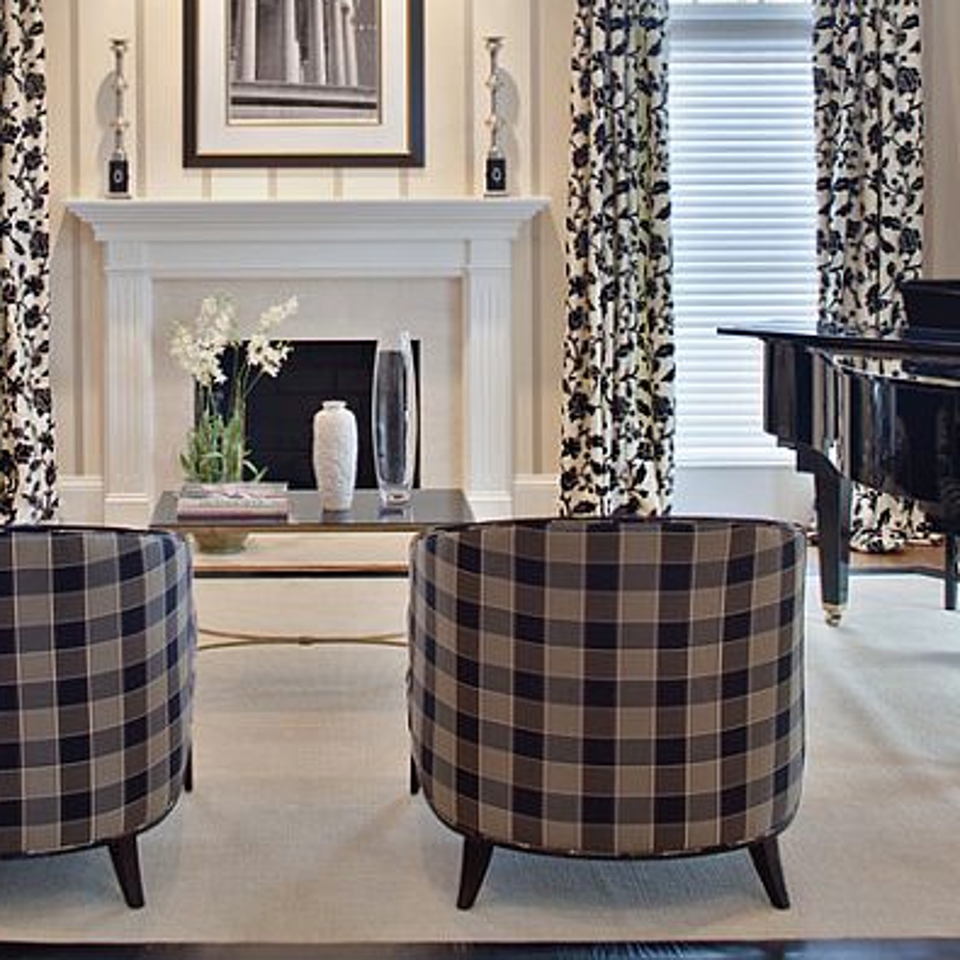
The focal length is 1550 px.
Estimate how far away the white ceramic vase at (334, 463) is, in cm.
443.8
